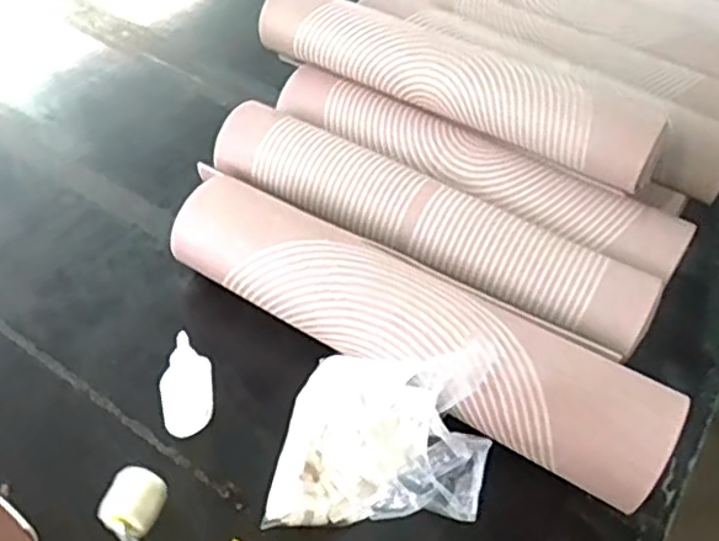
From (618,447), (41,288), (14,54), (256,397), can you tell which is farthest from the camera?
(14,54)

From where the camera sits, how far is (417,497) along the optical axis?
1.724ft

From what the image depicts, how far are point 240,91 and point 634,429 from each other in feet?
2.351

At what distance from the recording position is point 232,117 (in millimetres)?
808

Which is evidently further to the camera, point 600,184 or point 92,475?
point 600,184

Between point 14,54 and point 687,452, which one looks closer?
point 687,452

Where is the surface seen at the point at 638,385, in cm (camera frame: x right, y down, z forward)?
(23.2, 9.6, 60.7)

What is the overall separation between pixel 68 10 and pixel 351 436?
0.919 metres

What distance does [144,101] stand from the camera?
999 millimetres

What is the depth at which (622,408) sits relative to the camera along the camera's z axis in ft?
1.915

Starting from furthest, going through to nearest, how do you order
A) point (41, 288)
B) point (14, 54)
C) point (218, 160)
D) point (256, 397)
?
point (14, 54), point (218, 160), point (41, 288), point (256, 397)

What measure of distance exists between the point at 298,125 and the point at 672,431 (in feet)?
1.607

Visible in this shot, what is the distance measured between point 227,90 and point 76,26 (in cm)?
29.1

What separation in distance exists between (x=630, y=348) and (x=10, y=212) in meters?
0.665

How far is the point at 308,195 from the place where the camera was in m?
0.781

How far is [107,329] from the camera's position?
698 millimetres

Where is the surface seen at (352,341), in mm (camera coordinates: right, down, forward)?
(-6, 65, 647)

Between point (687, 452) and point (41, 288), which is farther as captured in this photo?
point (41, 288)

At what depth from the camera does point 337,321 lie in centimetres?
65.6

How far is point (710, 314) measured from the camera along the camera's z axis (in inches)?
31.56

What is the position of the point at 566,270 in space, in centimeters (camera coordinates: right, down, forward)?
(19.9, 0.0, 70.0)

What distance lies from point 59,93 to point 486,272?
2.095ft

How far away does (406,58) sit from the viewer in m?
0.832
